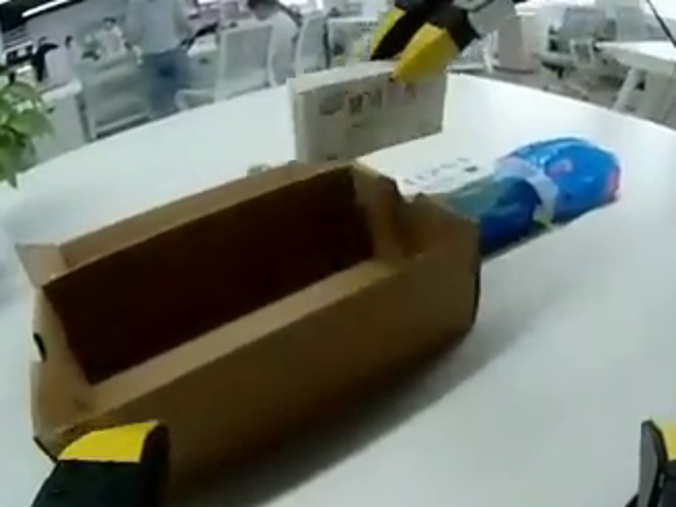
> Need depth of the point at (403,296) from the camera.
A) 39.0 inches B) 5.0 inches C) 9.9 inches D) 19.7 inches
C) 9.9 inches
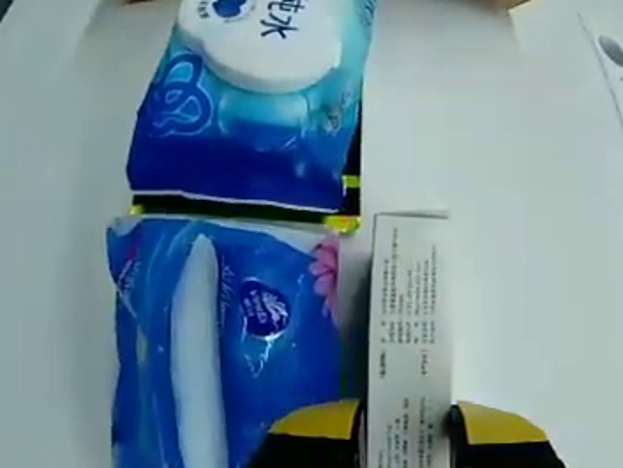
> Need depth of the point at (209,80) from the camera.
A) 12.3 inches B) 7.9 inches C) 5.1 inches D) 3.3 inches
C) 5.1 inches
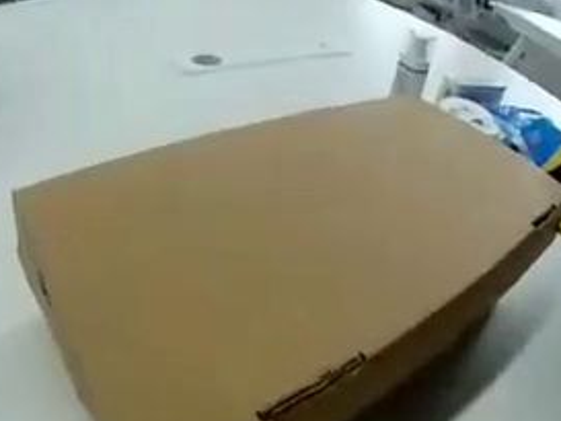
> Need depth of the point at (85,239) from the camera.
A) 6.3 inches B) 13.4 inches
A) 6.3 inches
